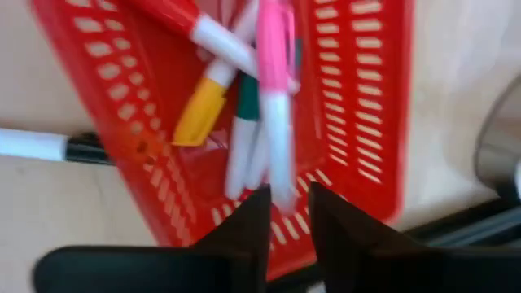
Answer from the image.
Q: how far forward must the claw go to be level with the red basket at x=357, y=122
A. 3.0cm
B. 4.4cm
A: A
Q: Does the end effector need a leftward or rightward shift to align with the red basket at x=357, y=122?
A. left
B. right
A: B
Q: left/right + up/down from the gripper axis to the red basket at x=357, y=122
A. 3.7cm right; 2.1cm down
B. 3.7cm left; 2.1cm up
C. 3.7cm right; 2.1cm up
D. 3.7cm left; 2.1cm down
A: C
